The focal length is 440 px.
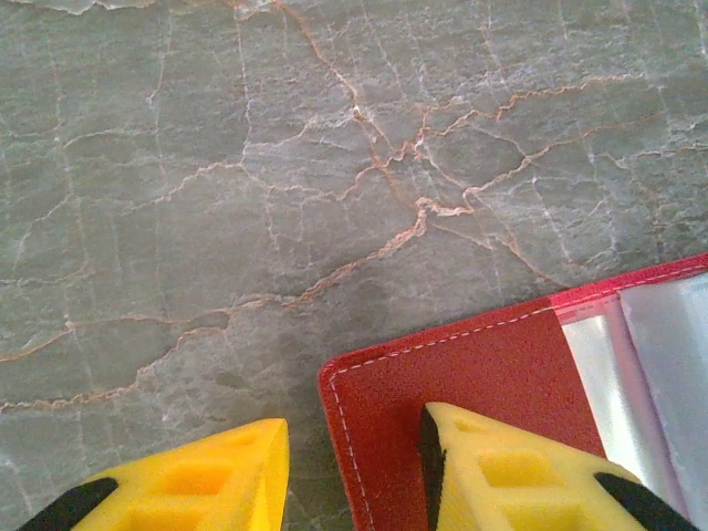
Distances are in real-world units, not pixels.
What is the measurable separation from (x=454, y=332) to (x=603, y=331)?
3.7 cm

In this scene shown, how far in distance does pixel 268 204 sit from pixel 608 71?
0.312 feet

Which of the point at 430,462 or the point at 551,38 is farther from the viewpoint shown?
the point at 551,38

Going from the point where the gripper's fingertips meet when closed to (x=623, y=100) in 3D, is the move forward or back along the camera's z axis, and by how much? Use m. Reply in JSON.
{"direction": "forward", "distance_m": 0.019}

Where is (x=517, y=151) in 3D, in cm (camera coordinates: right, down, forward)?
(4.3, -2.9, 11.0)

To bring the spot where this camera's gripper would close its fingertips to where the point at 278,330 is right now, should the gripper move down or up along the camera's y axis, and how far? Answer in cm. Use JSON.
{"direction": "up", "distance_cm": 1.9}

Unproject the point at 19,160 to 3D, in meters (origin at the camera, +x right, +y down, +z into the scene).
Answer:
(-0.079, -0.025, 0.103)

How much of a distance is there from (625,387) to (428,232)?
61mm

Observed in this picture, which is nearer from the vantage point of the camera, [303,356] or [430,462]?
[430,462]

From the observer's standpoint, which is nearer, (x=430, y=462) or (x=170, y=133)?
(x=430, y=462)

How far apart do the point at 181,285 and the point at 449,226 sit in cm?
6.7

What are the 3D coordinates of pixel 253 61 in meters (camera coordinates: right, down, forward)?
(-0.024, -0.051, 0.108)

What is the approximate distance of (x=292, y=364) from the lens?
4.09 inches

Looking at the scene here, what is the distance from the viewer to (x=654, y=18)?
11.4 centimetres

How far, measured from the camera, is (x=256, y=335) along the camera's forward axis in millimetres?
104

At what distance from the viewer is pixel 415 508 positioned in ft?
0.32

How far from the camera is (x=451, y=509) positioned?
2.61 inches

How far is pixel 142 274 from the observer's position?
10.3cm

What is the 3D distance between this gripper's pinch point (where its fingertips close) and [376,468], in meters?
0.01

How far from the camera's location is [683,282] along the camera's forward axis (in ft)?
0.34

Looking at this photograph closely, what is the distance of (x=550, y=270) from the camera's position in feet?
0.36

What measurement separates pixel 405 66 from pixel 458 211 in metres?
0.04

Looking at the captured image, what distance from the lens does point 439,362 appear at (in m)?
0.10

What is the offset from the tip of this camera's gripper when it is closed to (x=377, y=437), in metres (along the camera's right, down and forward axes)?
(0.005, 0.004, 0.005)

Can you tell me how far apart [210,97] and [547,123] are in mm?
85
